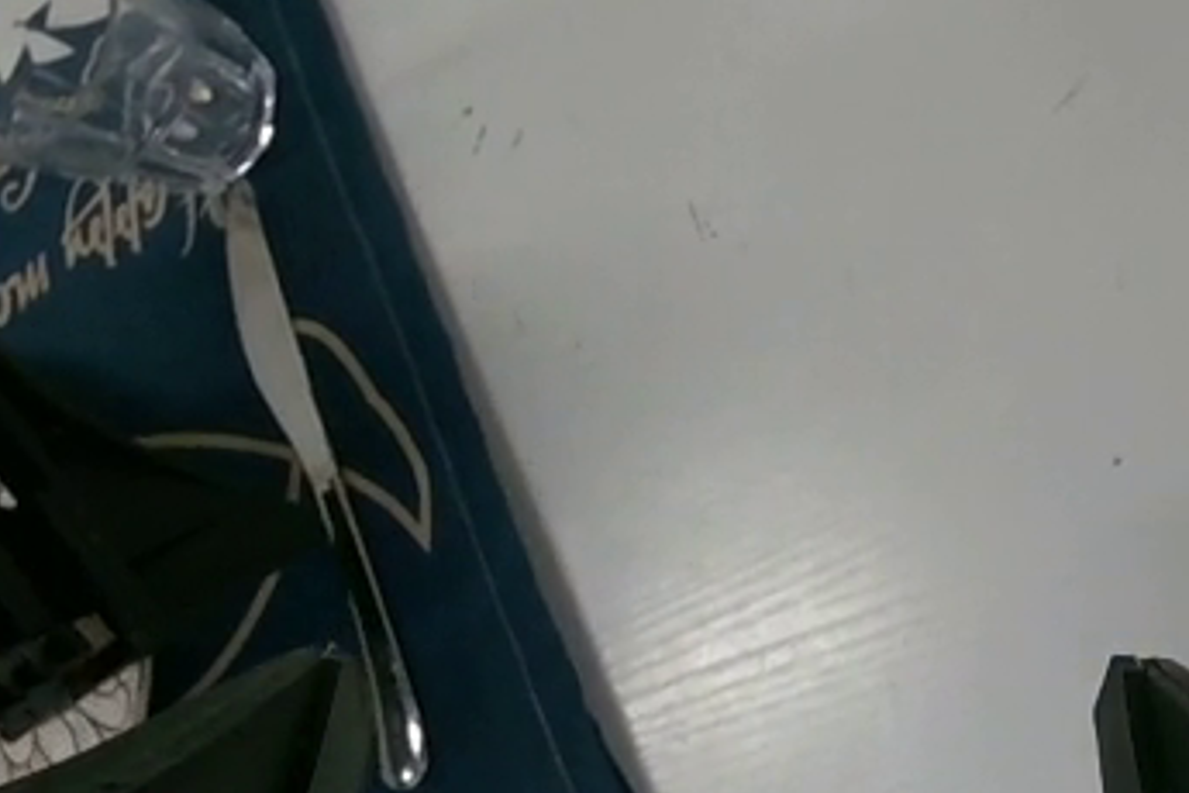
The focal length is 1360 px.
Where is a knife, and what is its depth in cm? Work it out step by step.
Pixel: (253, 280)
Endpoints: (225, 195), (415, 785)
Apparent size = sqrt((415 - 225)^2 + (785 - 195)^2) = 620 px
Actual size: about 22.3 cm
Distance = focal length * actual size / apparent size = 1360 * 22.3 / 620 = 48.9 cm
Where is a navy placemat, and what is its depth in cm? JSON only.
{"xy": [101, 280], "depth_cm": 50.2}
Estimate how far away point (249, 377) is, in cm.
48.3
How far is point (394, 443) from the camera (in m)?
0.466
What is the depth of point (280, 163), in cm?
48.1
